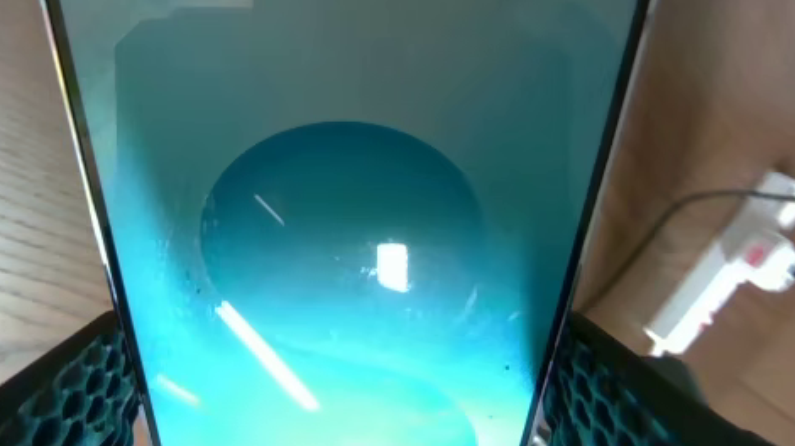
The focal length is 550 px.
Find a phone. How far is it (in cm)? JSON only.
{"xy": [347, 56], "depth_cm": 6.6}
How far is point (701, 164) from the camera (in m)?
0.465
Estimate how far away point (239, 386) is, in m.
0.094
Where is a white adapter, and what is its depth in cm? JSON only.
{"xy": [753, 254], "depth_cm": 50.8}
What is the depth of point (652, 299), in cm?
54.5
